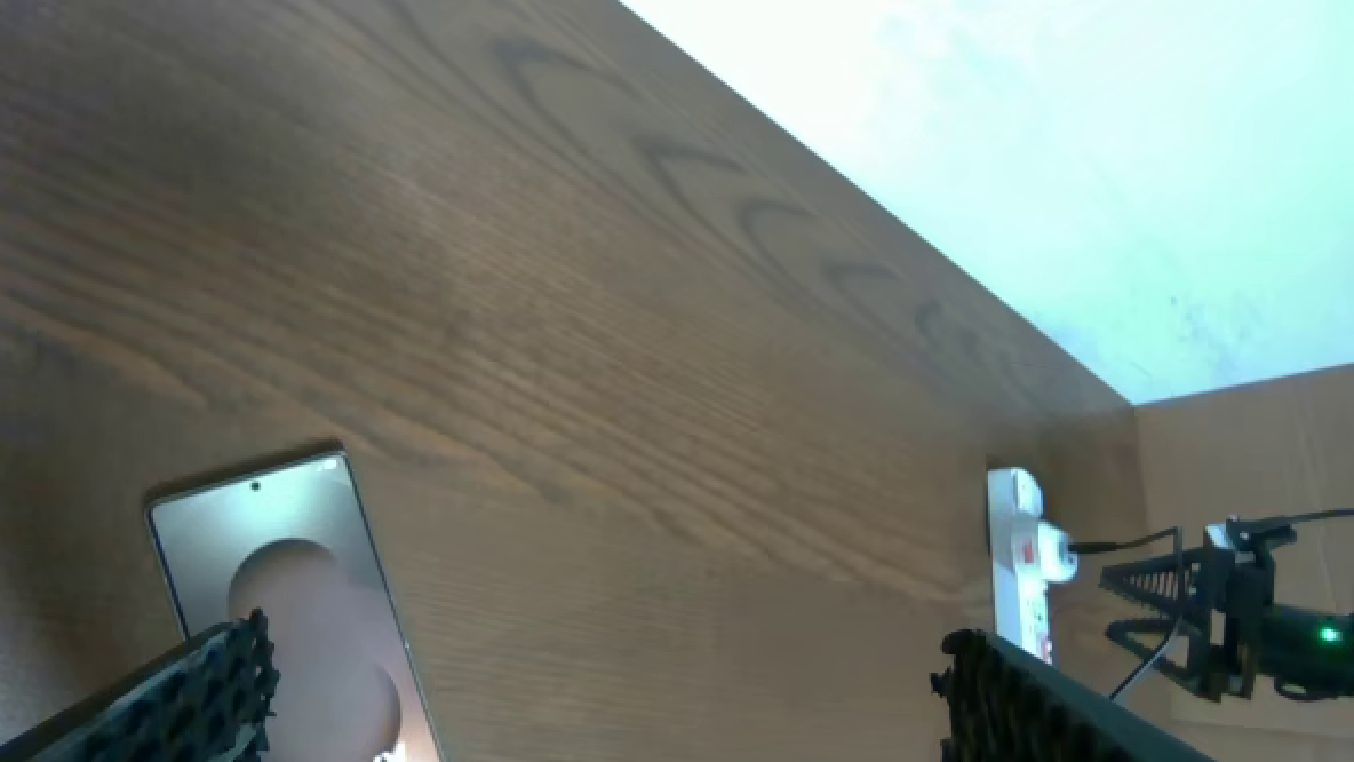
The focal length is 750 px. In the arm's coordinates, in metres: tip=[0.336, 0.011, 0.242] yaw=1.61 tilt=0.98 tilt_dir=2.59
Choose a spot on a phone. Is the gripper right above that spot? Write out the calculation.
Phone: at (264, 541)
Going straight down, the gripper lands at: (201, 649)
Offset right in the image: about 0.016 m
Offset up in the image: about 0.043 m
Image right, in the arm's axes = (cos(yaw), sin(yaw)) = (cos(1.61), sin(1.61)) = (-0.039, 0.999)
Image up, in the arm's axes = (-sin(yaw), cos(yaw)) = (-0.999, -0.039)
Move = offset right * image right + offset up * image up = 0.016 * (-0.039, 0.999) + 0.043 * (-0.999, -0.039) = (-0.044, 0.014) m
Goal = tip + move = (0.336, 0.011) + (-0.044, 0.014) = (0.292, 0.025) m
Length of the move = sqrt((-0.044)^2 + 0.014^2) = 0.046 m
Lined up (within 0.02 m)? 0.046 >= 0.02, so no
